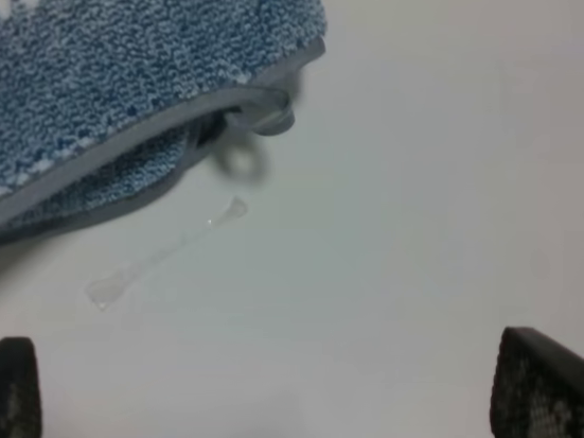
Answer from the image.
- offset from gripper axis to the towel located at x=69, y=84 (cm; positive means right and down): [-5.5, -3.9]
